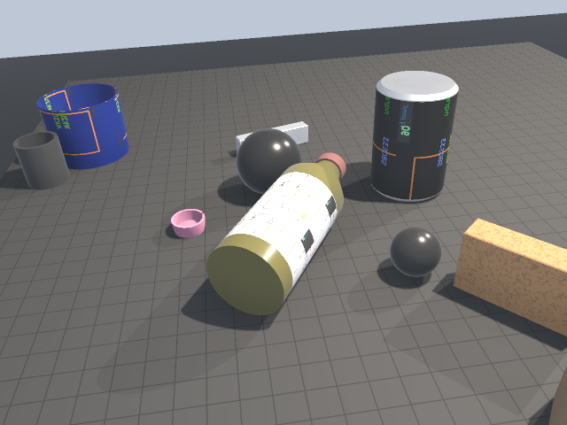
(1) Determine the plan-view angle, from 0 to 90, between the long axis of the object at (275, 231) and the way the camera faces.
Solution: 26°.
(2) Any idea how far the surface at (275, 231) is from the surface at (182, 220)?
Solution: 149 millimeters.
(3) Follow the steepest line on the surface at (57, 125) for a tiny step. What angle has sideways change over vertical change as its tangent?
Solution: 1°.
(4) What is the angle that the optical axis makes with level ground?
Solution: 34°.
